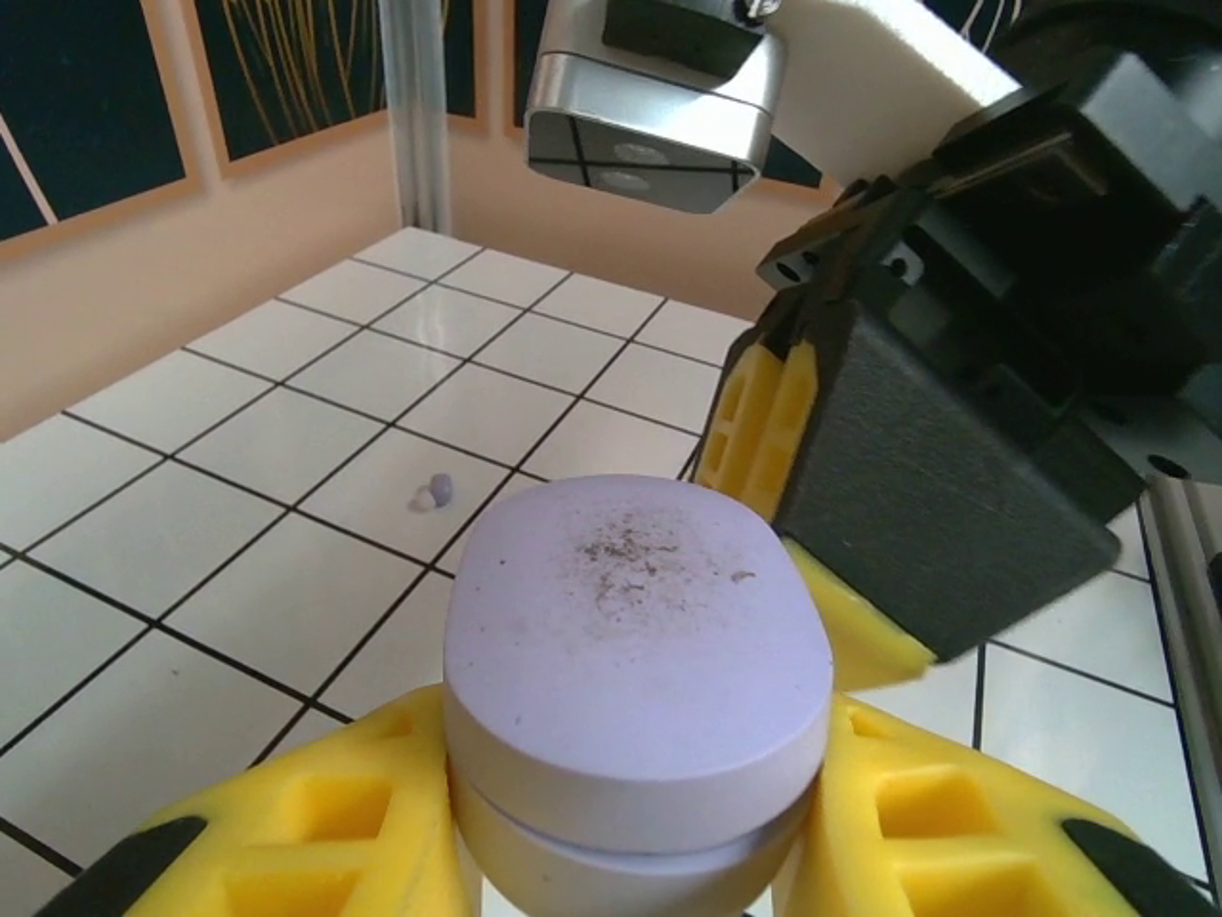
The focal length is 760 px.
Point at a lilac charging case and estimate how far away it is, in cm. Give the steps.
Location: (638, 654)
Endpoints: (445, 696), (829, 696)
Size in the image = 829 - 445 = 384 px
True size ≈ 3.5 cm
Depth = focal length × true size / size in the image = 760 × 3.5 / 384 = 6.9 cm
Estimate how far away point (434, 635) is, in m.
0.396
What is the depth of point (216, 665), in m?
0.369
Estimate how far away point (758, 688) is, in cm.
6.8
